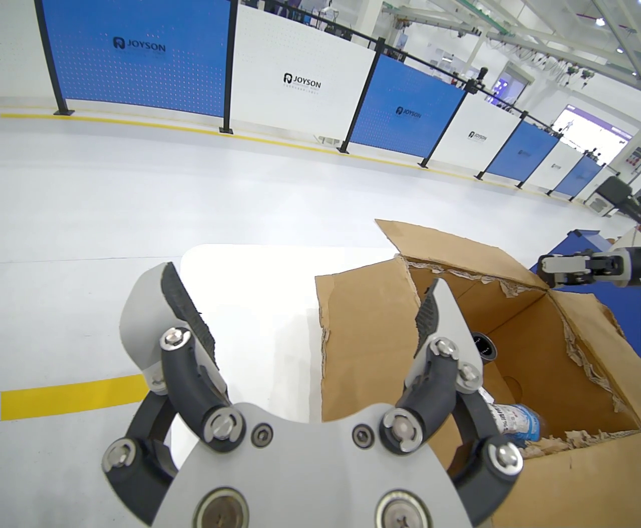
Prompt: How long would a straight line from the point at (530, 139) to the point at (334, 142) be, in cm?
Response: Just about 387 cm.

Prompt: Would you say the point at (438, 103) is behind the point at (530, 139), depth-wise, from the camera's view? (yes/no)
Response: No

Prompt: Roughly how far is the point at (241, 295) from the point at (64, 446) in the actual scene, in cm?
Response: Close to 83 cm.

Prompt: Where along the depth axis is the point at (334, 142), counting from the camera, in cm?
Response: Somewhere near 310 cm.

Prompt: camera to the point at (372, 22) distance pls
Measure in cm.
Response: It's 247 cm away.

Prompt: Straight-line distance, the point at (438, 103) to the point at (372, 22), in cm?
Response: They're about 132 cm apart.

Prompt: If I'm looking through this camera, how far away is the point at (241, 295), in cm?
Response: Somewhere near 39 cm.

